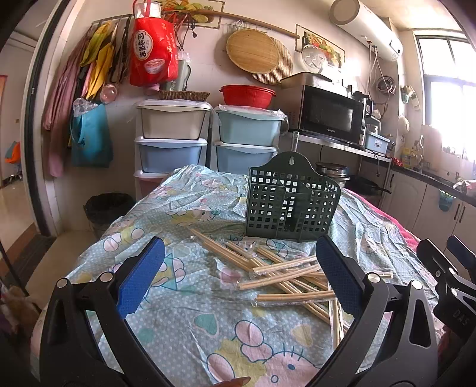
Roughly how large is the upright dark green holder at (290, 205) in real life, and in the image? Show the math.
Physical size ≈ 17.7 cm
Opposite edges: (290, 240), (296, 152)
Size in the image = sqrt((296 - 290)^2 + (240 - 152)^2) = 88 px
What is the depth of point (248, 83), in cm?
106.3
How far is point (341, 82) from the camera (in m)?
1.257
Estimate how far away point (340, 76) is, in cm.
123.0
